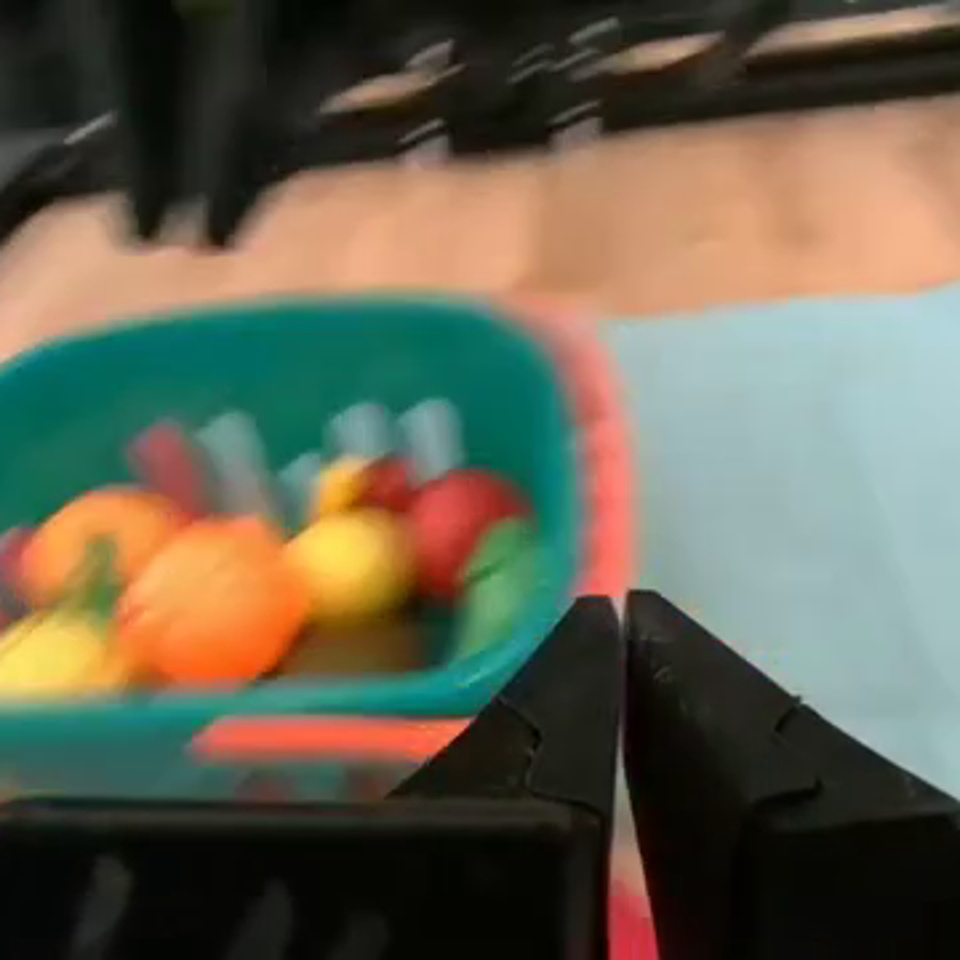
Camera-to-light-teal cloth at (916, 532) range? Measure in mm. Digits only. 320
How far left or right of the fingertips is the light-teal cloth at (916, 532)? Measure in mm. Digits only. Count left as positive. -128
